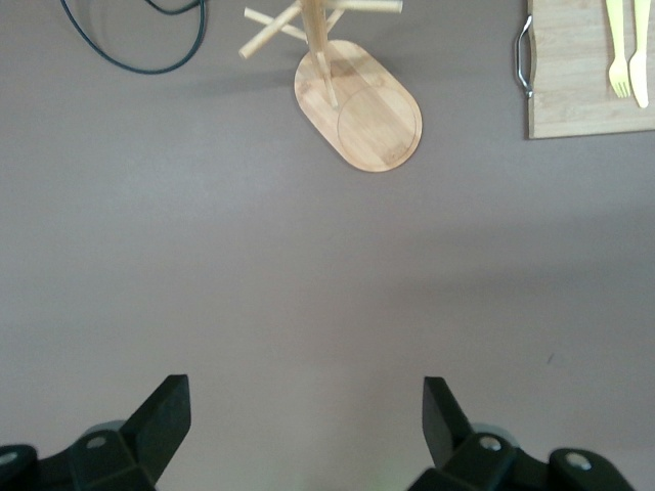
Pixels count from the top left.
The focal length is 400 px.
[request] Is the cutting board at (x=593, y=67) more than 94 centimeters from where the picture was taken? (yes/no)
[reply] No
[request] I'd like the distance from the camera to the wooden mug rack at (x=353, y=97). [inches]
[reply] 23.6 inches
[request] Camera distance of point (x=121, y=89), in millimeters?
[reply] 615 millimeters
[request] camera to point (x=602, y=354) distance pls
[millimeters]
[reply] 653 millimeters
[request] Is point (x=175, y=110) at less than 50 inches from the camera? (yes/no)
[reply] Yes
